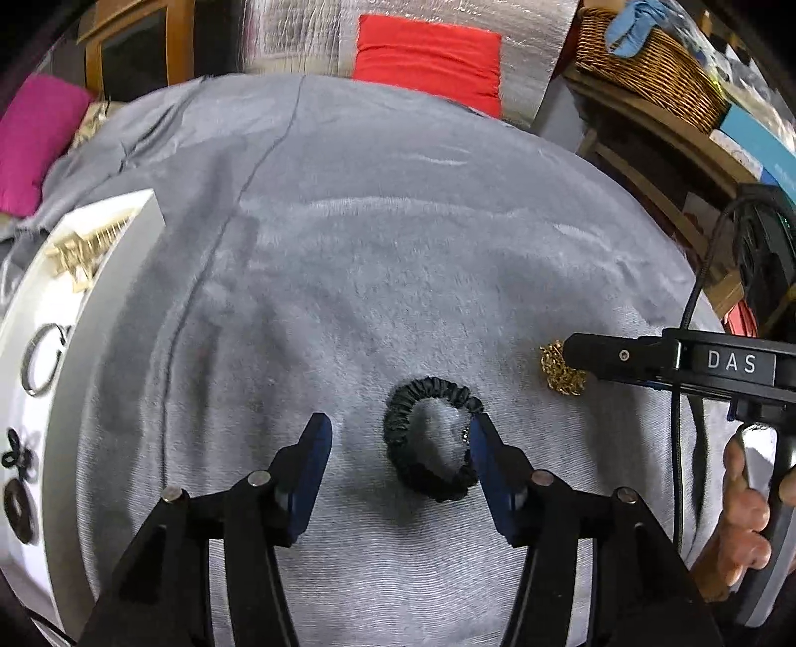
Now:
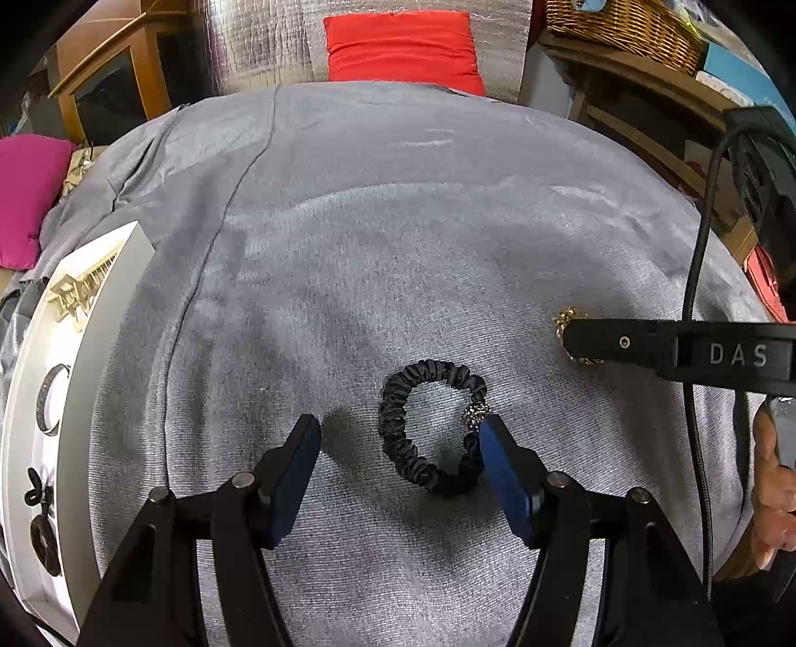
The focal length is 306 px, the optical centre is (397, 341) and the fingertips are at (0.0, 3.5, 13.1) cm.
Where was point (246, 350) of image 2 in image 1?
[255, 340]
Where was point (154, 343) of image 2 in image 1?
[159, 319]
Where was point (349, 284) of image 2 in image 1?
[360, 291]
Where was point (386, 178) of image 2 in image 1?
[401, 190]
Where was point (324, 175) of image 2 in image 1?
[340, 177]
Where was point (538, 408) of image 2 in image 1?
[521, 428]
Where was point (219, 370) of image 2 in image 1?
[226, 356]
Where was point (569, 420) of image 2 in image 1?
[546, 441]
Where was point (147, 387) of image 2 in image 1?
[149, 363]
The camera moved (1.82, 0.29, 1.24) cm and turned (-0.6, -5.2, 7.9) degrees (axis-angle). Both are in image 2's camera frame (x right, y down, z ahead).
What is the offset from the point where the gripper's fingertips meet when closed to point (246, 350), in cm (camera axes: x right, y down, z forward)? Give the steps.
Match in image 1: (255, 340)
Lens distortion: too large to triangulate
Depth ~ 15.2 cm
Right of the camera ~ -8.2 cm
Down from the camera ~ 0.5 cm
Offset = (right, down, depth) - fingertips = (-8.2, 0.5, 15.2) - (0.0, 3.5, 13.1) = (-8.2, -3.0, 2.1) cm
Between the fingers? no
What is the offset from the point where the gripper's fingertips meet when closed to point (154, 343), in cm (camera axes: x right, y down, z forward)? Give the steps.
Match in image 1: (159, 319)
Lens distortion: too large to triangulate
Depth ~ 14.8 cm
Right of the camera ~ -15.3 cm
Down from the camera ~ 0.1 cm
Offset = (right, down, depth) - fingertips = (-15.3, 0.1, 14.8) - (0.0, 3.5, 13.1) = (-15.3, -3.4, 1.7) cm
Between the fingers? no
